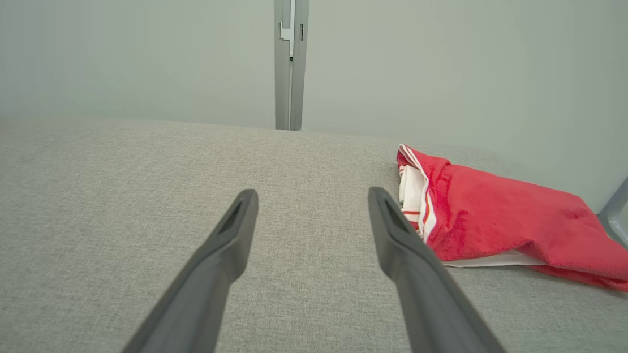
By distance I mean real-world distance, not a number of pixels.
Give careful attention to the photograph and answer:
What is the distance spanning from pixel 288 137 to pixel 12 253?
341mm

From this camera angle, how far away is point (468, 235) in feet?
0.79

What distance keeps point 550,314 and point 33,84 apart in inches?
45.63

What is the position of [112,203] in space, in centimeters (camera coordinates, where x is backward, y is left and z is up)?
(-26.2, 19.9, -2.7)

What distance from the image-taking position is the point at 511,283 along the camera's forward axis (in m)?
0.24

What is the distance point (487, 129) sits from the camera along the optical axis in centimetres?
74.7

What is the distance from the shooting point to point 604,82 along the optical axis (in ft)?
2.16

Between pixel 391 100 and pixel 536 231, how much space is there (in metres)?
0.54

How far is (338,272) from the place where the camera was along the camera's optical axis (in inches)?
8.93

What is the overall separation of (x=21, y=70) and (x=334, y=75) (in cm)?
86.0

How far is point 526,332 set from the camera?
20.5 cm

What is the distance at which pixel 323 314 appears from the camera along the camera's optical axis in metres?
0.20

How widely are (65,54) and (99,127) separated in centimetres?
48.1

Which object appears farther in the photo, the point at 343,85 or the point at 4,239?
the point at 343,85

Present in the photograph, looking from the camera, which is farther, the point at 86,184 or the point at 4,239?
the point at 86,184

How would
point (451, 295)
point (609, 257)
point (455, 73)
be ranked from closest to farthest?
point (451, 295) < point (609, 257) < point (455, 73)

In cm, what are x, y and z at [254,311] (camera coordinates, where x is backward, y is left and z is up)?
(-19.4, 4.2, -9.5)

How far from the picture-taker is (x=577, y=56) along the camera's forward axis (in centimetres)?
63.7

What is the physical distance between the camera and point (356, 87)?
0.71m

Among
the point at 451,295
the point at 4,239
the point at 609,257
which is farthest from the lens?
the point at 609,257

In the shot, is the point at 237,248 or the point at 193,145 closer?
the point at 237,248

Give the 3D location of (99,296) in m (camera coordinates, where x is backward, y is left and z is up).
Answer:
(-0.189, 0.153, -0.086)

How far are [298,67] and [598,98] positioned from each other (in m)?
0.74
